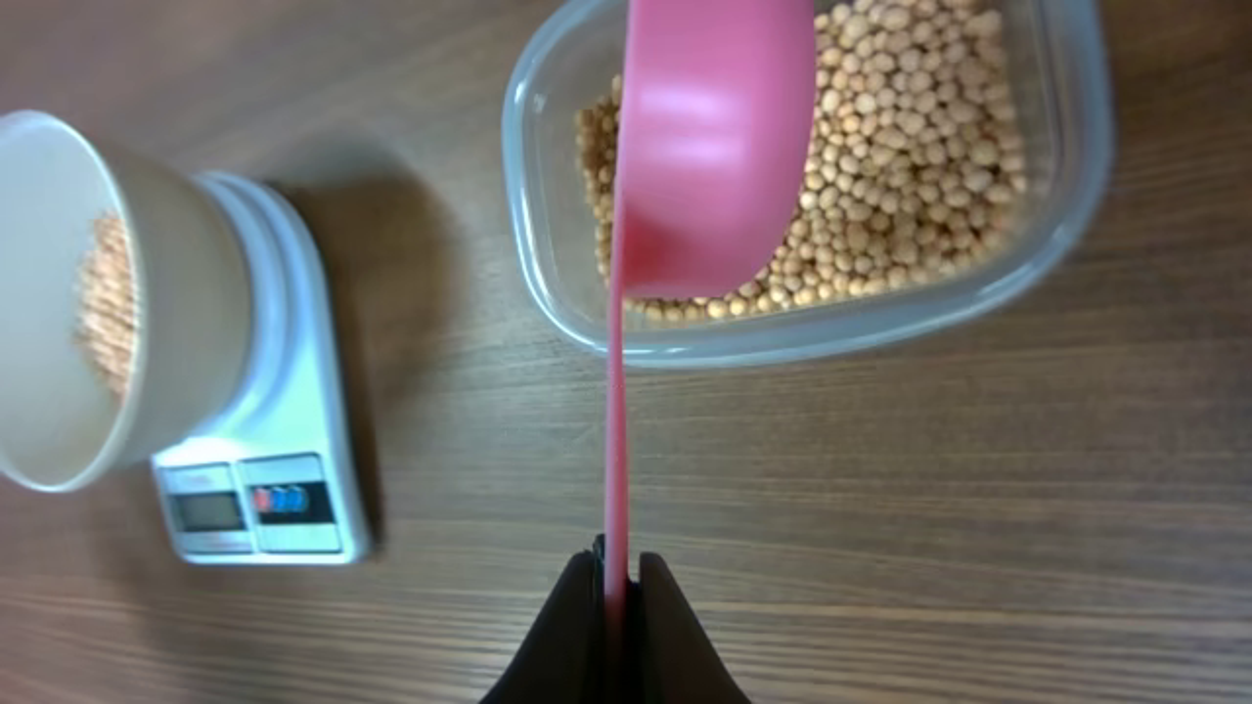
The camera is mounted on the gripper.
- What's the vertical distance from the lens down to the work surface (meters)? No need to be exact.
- Roughly 0.25 metres
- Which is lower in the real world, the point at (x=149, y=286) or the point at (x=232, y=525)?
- The point at (x=232, y=525)
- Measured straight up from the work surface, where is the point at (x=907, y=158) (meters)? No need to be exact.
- Roughly 0.03 metres
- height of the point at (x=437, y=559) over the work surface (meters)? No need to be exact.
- Roughly 0.00 metres
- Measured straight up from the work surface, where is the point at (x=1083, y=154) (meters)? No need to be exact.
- Roughly 0.07 metres
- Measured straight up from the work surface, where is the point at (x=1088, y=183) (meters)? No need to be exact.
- Roughly 0.07 metres
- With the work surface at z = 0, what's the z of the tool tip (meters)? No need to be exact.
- Roughly 0.16 metres
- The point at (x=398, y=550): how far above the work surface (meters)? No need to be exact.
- Roughly 0.00 metres
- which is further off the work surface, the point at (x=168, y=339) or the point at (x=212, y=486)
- The point at (x=168, y=339)
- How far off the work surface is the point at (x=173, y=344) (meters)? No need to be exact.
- Roughly 0.09 metres
